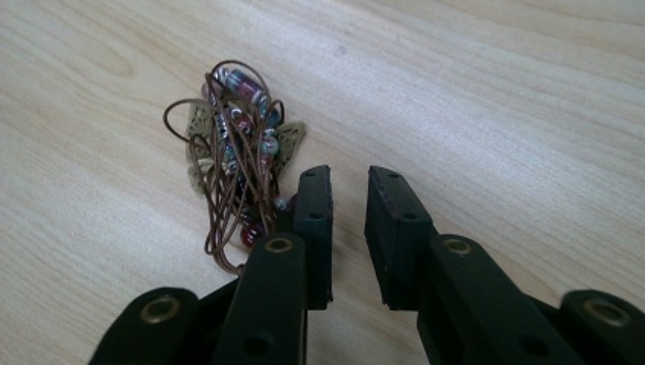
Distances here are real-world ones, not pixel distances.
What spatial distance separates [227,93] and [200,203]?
0.043 m

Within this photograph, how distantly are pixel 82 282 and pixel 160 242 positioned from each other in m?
0.034

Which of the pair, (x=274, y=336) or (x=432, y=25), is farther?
(x=432, y=25)

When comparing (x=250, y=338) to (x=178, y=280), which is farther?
(x=178, y=280)

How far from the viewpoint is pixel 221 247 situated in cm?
12.0

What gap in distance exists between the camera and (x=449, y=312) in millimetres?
60

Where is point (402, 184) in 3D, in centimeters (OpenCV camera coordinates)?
(2.2, 0.1, 8.9)

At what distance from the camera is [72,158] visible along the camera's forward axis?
0.133 meters

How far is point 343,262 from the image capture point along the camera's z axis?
12.2cm

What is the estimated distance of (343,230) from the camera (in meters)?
0.123

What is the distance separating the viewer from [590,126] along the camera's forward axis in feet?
0.400

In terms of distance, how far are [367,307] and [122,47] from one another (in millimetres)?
144

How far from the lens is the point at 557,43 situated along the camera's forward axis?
0.126 m

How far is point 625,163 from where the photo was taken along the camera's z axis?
0.120 m

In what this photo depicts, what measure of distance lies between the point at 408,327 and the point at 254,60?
0.386ft

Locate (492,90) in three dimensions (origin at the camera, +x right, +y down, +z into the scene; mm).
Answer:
(65, -35, 126)
